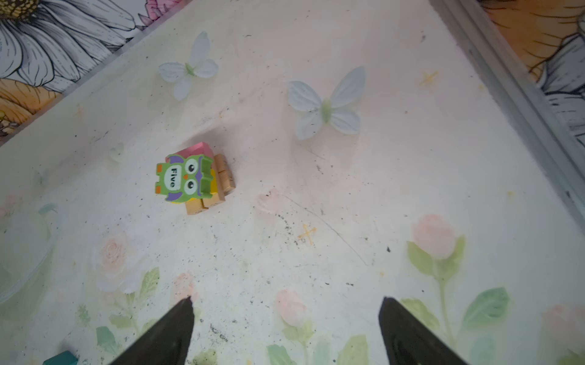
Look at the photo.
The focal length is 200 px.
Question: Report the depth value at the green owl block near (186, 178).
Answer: 243 millimeters.

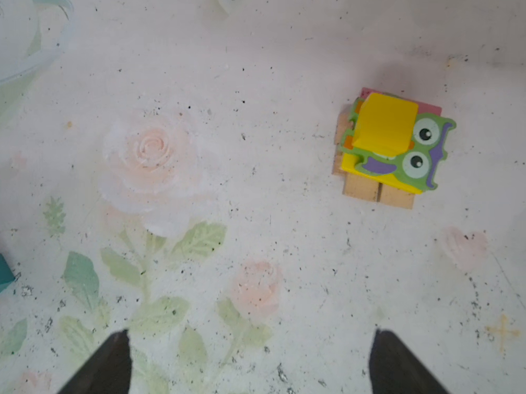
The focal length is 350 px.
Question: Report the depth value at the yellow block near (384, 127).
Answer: 217 millimeters.

